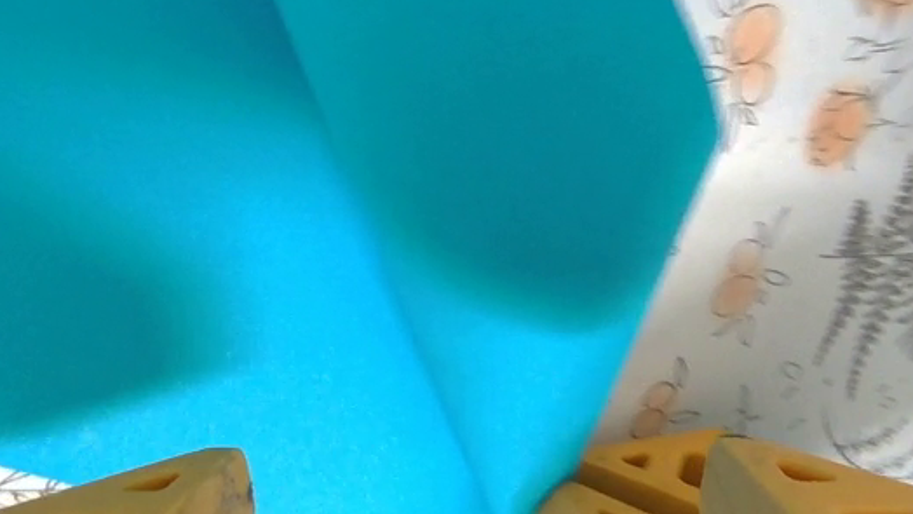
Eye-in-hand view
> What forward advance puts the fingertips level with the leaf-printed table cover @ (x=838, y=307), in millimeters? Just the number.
86
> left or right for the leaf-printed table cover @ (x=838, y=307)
right
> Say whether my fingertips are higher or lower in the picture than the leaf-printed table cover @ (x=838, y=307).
lower
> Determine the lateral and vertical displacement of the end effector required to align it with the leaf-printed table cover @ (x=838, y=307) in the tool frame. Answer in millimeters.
98 to the right / 27 down
